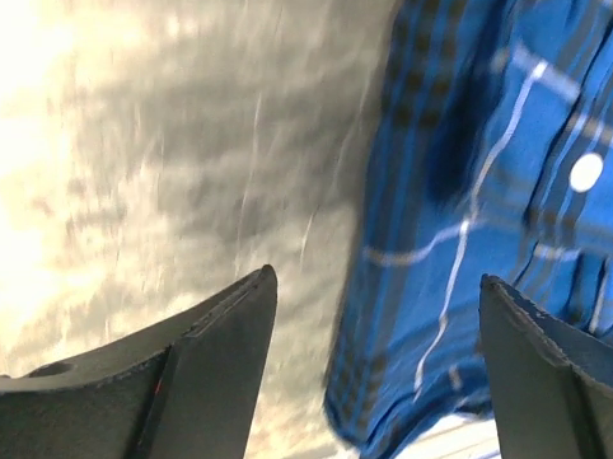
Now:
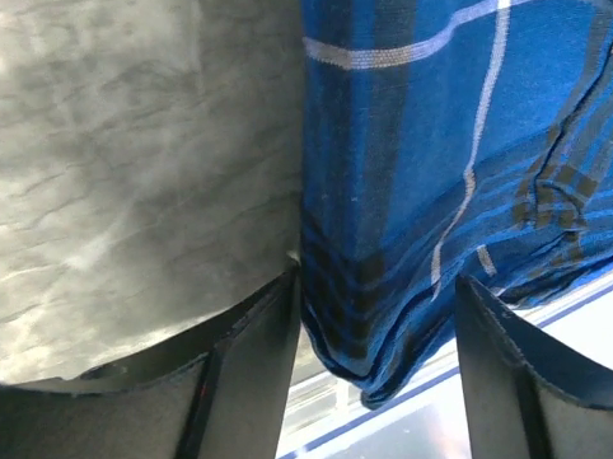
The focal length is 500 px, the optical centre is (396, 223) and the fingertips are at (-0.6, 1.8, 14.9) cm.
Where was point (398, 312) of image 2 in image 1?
[391, 403]
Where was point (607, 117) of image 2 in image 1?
[537, 287]
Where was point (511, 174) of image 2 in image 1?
[472, 319]
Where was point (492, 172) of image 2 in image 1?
[458, 317]
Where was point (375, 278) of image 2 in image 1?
[381, 371]
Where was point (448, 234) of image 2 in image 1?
[429, 354]
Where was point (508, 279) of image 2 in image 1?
[470, 392]
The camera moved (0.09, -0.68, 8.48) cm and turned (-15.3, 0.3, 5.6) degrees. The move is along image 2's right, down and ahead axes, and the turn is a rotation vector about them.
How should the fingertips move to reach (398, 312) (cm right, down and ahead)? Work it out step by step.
Match in image 1: (391, 403)
Lens distortion: small
Corrected for the turn = (391, 403) rotated by (15.3, -0.3, -5.6) degrees = (399, 262)
Shift in y = 262 - 312 = -50 px
Pixels from centre = 262 - 223 = 39 px
Depth = (focal length × move down - pixels from centre × move ahead) / shift = (500 × (-0.68) - 39 × 8.48) / (-50) = (-340 - 330.72) / (-50) = -670.72 / (-50) = 13.4 cm
Right of the camera = (x - centre x) × depth / focal length = (398 - 396) × 13.4 / 500 = 0.1 cm
Down from the camera = (y - centre y) × depth / focal length = (312 - 223) × 13.4 / 500 = 2.4 cm
Offset = (right, down, depth) - fingertips = (0.1, 2.4, 13.4) - (-0.6, 1.8, 14.9) = (0.7, 0.6, -1.5) cm
Is that point where the fingertips would close? yes
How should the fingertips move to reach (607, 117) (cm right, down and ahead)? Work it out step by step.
Match in image 1: (537, 287)
Lens distortion: small
Corrected for the turn = (537, 287) rotated by (15.3, -0.3, -5.6) degrees = (534, 139)
Shift in x = 534 - 607 = -73 px
Pixels from centre = 534 - 396 = 138 px
Depth = (focal length × move right - pixels from centre × move ahead) / shift = (500 × 0.09 - 138 × 8.48) / (-73) = (45 - 1170.24) / (-73) = -1125.24 / (-73) = 15.4 cm
Right of the camera = (x - centre x) × depth / focal length = (607 - 396) × 15.4 / 500 = 6.5 cm
Down from the camera = (y - centre y) × depth / focal length = (117 - 223) × 15.4 / 500 = -3.3 cm
Offset = (right, down, depth) - fingertips = (6.5, -3.3, 15.4) - (-0.6, 1.8, 14.9) = (7.1, -5.1, 0.5) cm
Is that point where the fingertips would close? no
